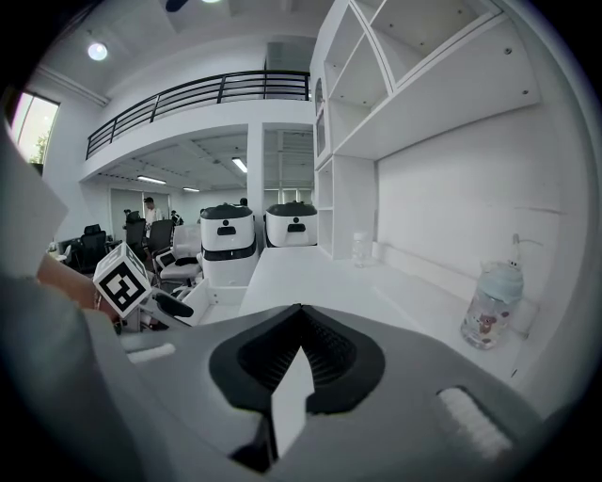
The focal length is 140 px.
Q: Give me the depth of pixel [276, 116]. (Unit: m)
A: Somewhere near 1.689 metres.
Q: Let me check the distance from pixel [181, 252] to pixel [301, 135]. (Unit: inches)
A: Around 107.3 inches, point to point.
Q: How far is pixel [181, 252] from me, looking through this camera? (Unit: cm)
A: It's 144.9 centimetres away.
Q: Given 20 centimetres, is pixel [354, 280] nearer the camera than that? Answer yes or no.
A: no
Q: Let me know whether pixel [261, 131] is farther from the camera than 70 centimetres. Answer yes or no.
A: yes
